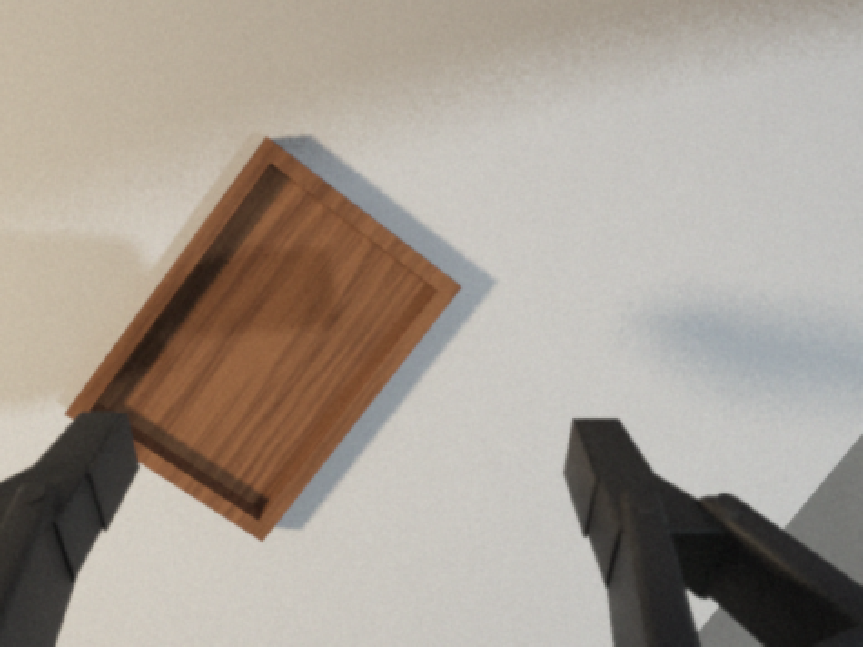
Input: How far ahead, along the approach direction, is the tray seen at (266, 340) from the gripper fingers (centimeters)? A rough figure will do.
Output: 11
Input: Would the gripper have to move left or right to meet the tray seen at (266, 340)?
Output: left
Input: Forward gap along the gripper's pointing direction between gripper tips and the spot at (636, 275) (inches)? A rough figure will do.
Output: 5
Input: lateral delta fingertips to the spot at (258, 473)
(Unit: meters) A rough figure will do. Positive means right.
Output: -0.05
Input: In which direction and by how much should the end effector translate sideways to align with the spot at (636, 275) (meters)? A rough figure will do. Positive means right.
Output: +0.11
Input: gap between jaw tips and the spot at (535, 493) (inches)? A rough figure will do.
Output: 7
